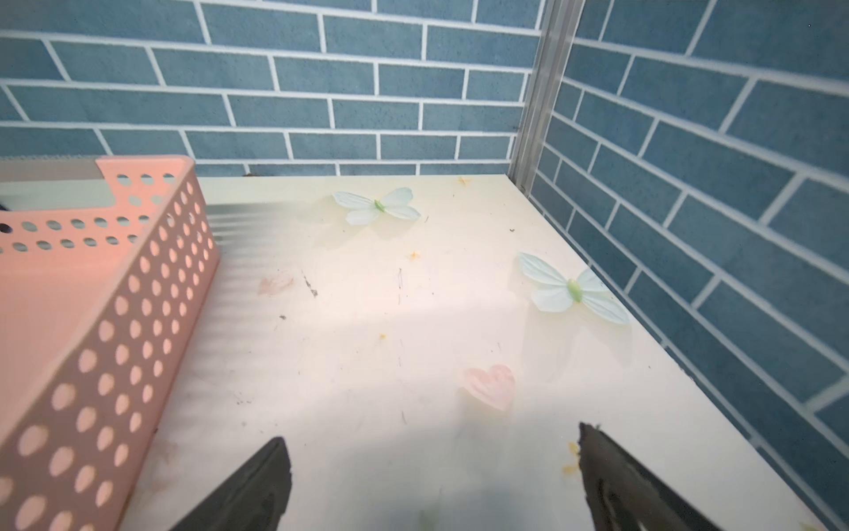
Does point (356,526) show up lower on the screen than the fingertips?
Yes.
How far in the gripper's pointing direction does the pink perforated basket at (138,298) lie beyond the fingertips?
Roughly 73 millimetres ahead of the tips.
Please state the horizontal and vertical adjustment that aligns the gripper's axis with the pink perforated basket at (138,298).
That's 156 millimetres to the left and 6 millimetres up.
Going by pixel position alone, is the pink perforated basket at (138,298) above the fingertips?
Yes.
